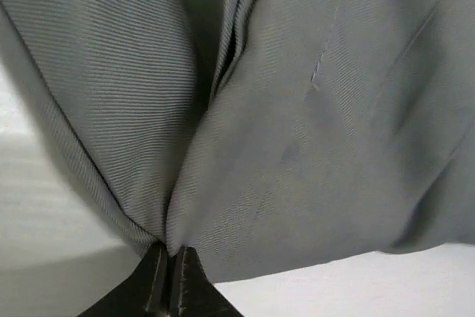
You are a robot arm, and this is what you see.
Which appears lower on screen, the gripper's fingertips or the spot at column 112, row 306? The spot at column 112, row 306 is lower in the photo.
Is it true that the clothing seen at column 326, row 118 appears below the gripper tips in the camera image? No.
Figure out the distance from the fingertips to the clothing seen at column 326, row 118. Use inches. I'd put it at 3.7 inches.
